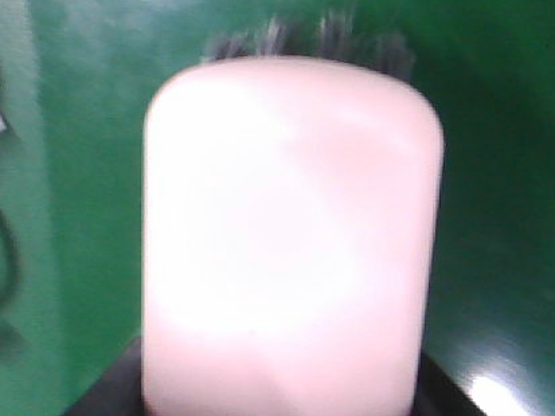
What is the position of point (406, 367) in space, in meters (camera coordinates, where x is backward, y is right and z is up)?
(-0.101, 0.020, -0.024)

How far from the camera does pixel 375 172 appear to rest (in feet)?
0.309

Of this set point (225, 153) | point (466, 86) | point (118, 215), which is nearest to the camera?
point (225, 153)

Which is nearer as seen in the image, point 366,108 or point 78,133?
point 366,108

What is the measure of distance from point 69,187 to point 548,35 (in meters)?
0.124

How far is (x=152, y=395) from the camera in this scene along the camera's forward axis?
0.331 feet

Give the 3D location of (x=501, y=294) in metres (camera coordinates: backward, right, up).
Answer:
(-0.177, 0.059, -0.023)

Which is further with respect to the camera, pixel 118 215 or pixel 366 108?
pixel 118 215

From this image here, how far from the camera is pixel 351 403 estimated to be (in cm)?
9.6

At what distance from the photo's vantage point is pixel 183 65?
0.163 m

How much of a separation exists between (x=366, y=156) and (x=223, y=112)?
0.021 metres

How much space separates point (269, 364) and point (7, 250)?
0.120m

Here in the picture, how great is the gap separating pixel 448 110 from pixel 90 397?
0.350 ft

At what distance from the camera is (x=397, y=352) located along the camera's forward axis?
0.099 meters

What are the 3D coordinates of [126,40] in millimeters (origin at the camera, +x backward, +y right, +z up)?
(-162, -36, 41)

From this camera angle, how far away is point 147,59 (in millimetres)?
163

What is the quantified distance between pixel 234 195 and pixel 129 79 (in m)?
0.085

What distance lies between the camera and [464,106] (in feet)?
0.524

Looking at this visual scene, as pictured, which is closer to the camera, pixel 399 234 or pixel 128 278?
pixel 399 234

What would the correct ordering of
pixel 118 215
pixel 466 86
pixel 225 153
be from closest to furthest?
pixel 225 153 < pixel 466 86 < pixel 118 215

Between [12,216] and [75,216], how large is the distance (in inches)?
0.72

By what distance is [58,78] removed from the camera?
16.8 cm

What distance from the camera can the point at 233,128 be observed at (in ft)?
0.304
